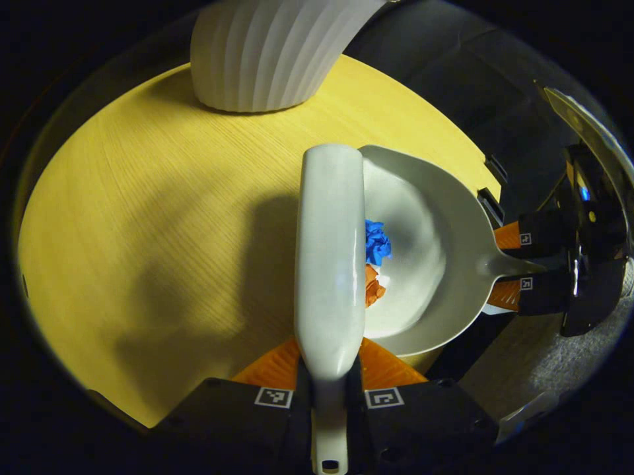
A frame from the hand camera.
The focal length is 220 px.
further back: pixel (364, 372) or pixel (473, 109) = pixel (473, 109)
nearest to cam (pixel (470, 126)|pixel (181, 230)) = pixel (181, 230)
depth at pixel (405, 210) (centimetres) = 20.4
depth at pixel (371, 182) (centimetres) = 19.4
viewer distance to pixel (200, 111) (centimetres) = 18.5
